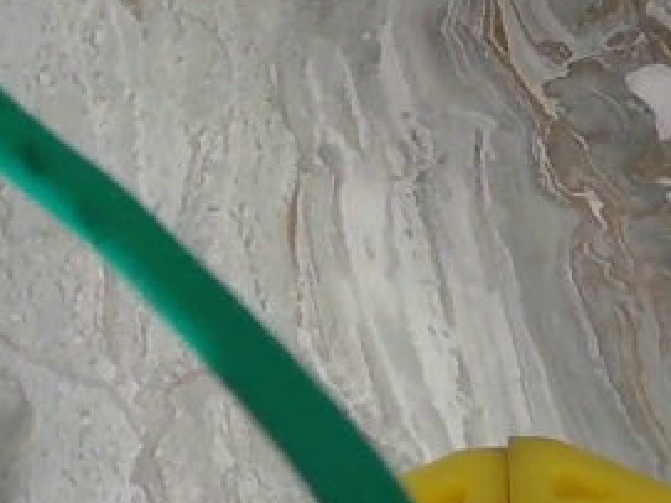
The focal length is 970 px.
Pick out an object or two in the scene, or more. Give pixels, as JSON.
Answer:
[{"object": "green cable", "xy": [100, 211]}]

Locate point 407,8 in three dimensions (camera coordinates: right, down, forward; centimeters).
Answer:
(2.1, -7.2, 28.4)

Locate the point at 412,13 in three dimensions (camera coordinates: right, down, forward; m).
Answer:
(0.023, -0.071, 0.284)

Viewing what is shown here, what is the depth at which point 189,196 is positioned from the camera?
0.298 meters

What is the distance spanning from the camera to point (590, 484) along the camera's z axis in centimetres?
8.3

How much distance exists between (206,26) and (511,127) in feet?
0.329

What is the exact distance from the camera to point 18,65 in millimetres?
319

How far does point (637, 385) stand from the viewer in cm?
25.7

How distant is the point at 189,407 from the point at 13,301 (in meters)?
0.065

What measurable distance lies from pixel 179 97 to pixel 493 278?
11.1 centimetres

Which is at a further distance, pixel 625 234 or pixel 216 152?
pixel 216 152

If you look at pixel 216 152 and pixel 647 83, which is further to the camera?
pixel 216 152

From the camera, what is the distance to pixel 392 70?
284mm

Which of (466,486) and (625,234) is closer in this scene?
(466,486)

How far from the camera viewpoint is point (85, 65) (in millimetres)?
312

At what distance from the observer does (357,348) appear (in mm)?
280

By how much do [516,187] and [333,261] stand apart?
0.057m

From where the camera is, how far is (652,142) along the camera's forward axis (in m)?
0.261
